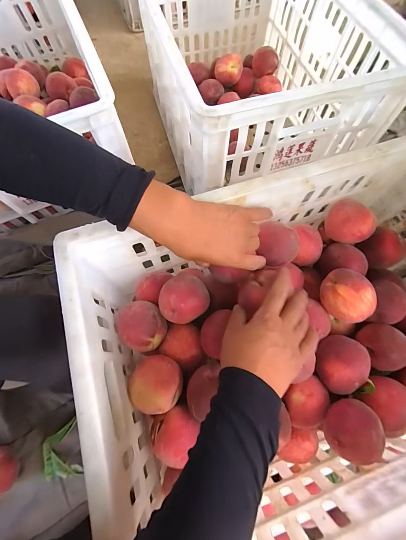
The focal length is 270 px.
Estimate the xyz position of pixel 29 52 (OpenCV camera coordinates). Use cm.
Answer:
(-43.8, -55.2, 63.3)

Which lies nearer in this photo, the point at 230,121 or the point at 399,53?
the point at 230,121

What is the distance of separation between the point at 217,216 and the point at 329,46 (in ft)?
1.607

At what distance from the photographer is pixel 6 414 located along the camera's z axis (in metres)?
0.502

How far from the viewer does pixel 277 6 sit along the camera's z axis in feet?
1.936

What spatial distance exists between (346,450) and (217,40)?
0.896 meters

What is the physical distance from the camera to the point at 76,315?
0.265 m

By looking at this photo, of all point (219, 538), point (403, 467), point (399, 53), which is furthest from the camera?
point (399, 53)

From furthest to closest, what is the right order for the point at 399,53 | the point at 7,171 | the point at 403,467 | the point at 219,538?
the point at 399,53 > the point at 403,467 > the point at 7,171 > the point at 219,538

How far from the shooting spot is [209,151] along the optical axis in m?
0.368

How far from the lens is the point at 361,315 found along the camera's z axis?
364mm

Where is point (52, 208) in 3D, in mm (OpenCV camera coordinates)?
(-285, -121, 505)

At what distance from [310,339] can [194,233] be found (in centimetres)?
18.7

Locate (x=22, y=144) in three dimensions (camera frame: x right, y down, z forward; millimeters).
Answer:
(-148, -104, 213)

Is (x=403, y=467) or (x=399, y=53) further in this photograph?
(x=399, y=53)

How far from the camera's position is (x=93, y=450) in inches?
9.18

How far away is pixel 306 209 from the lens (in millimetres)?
417

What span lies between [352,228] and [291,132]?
0.168m

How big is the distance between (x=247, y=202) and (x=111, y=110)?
0.771ft

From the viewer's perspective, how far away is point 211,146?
360mm

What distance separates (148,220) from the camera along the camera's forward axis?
0.250 meters

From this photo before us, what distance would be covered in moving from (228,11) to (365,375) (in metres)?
0.825

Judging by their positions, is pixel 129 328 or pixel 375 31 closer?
pixel 129 328
